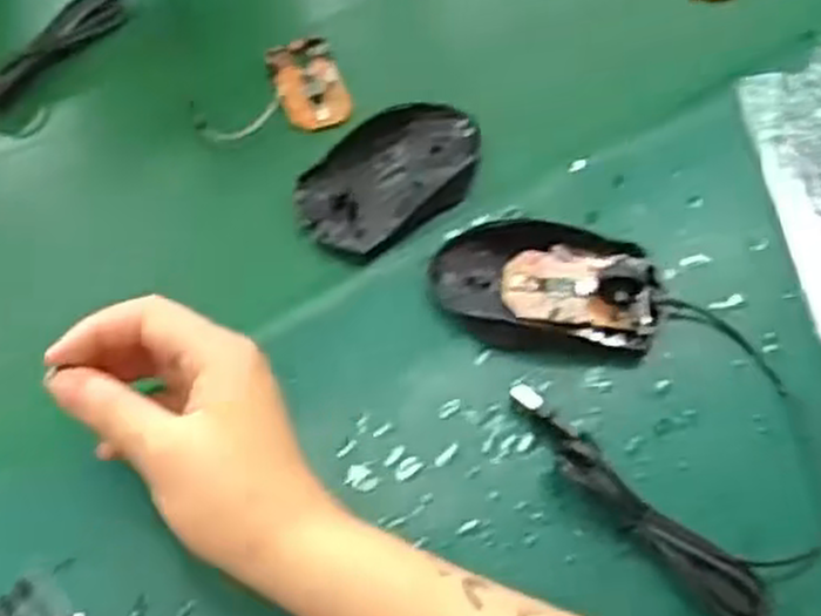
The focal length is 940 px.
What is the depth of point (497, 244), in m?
0.455
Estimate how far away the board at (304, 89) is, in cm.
55.7
